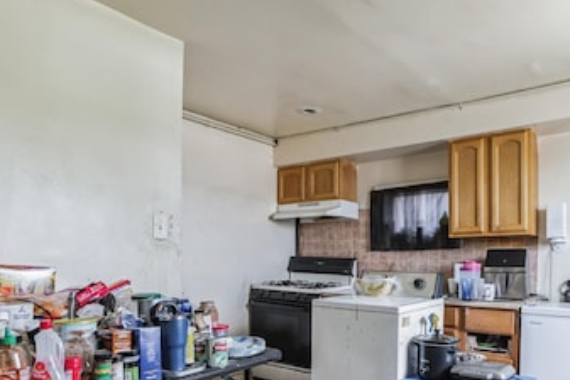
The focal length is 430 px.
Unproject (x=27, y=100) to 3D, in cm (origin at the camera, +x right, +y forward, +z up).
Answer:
(-110, 215, 37)

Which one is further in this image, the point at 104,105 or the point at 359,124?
the point at 359,124

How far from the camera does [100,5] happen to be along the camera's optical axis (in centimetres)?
248

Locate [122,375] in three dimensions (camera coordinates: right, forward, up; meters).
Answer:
(-0.56, 1.55, -0.67)

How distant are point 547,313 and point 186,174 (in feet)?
10.2

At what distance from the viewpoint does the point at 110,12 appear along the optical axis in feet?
8.23

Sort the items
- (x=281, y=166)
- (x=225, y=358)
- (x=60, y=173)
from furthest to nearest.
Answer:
(x=281, y=166) → (x=60, y=173) → (x=225, y=358)

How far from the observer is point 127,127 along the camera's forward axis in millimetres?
2467

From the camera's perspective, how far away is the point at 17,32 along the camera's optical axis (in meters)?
2.18

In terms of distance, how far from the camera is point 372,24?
2446 mm

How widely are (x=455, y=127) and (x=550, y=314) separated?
167 cm

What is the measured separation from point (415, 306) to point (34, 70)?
2265 mm

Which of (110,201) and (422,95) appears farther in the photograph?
(422,95)

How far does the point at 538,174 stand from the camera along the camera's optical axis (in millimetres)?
3318

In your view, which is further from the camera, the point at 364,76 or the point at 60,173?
the point at 364,76

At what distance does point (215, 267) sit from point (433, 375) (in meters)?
2.43

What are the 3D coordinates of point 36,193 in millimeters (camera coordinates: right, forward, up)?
(-1086, 2119, -39)

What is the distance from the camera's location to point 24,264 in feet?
6.68

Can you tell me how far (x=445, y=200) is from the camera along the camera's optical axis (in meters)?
3.84

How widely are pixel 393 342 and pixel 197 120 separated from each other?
2.71 meters

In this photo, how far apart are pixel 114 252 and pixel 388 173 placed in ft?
9.32

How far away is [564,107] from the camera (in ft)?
9.61

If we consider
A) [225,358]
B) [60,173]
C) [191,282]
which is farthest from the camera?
[191,282]
